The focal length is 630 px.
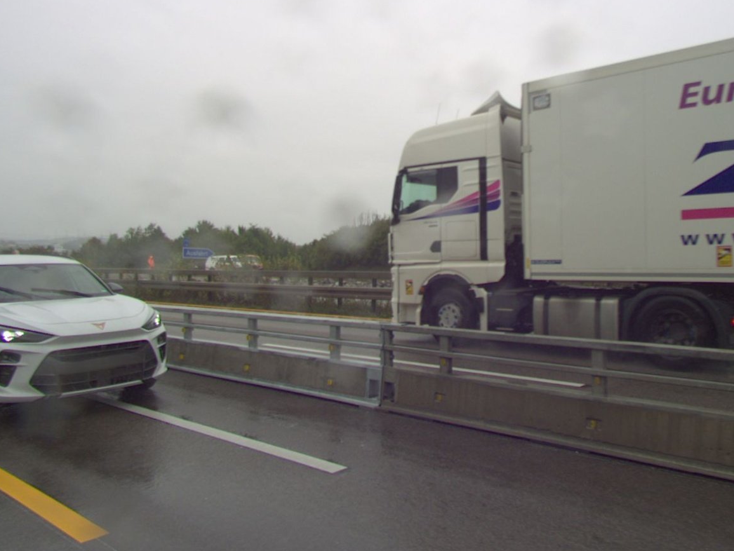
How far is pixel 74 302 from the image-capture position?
782 centimetres

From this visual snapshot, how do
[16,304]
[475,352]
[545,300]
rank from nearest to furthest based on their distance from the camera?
[16,304], [545,300], [475,352]

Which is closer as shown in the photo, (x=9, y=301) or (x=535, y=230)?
(x=9, y=301)

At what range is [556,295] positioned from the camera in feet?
29.2

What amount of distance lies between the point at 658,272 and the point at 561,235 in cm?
151

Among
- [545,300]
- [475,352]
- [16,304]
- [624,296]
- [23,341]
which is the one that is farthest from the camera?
[475,352]

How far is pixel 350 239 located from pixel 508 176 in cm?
5576

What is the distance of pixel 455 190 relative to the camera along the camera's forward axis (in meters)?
10.2

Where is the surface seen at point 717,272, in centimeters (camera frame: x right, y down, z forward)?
(423, -2, 738)

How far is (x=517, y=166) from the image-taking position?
371 inches

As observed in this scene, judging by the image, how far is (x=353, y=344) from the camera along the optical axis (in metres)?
11.3

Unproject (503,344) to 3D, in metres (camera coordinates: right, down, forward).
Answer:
(2.29, 1.10, 10.41)

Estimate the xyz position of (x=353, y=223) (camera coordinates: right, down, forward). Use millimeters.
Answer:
(-1131, -5034, 62715)

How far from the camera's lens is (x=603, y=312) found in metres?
8.53

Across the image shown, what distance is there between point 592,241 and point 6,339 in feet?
23.8

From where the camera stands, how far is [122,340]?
26.2ft

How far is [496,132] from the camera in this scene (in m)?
9.71

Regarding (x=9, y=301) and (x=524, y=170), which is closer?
(x=9, y=301)

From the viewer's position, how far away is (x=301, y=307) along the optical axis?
19.8m

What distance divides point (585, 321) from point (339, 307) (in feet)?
33.2

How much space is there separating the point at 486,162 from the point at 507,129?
23.1 inches

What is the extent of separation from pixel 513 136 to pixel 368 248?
48.2m

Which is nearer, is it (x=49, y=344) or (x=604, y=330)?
(x=49, y=344)
